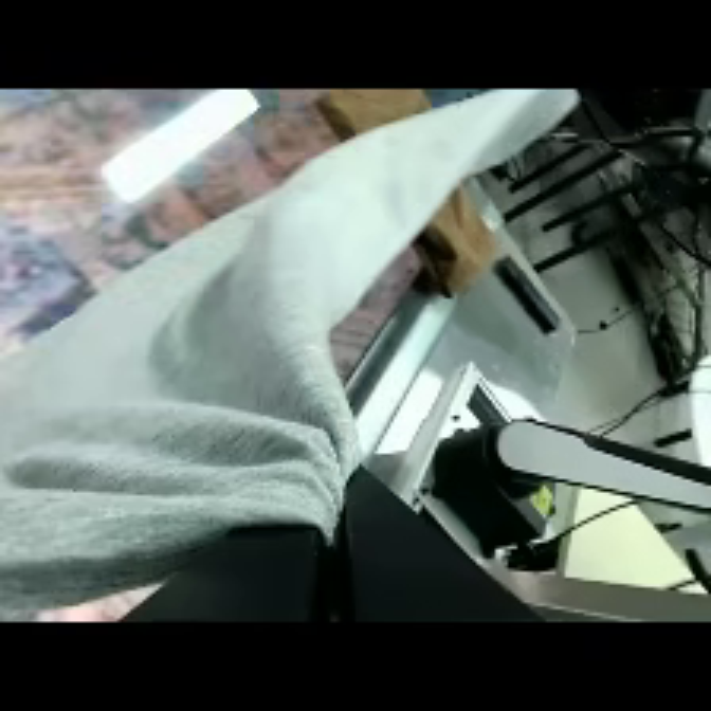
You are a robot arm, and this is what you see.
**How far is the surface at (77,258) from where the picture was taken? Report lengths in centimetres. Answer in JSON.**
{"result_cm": 63.6}

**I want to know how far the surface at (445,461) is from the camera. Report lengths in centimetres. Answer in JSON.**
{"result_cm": 84.1}

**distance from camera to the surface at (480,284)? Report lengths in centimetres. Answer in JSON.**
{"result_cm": 112.2}

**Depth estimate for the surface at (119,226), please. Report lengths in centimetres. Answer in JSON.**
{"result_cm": 67.7}

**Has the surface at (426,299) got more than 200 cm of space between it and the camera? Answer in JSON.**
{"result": false}

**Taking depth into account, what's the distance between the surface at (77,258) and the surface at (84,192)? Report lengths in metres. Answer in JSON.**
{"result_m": 0.067}

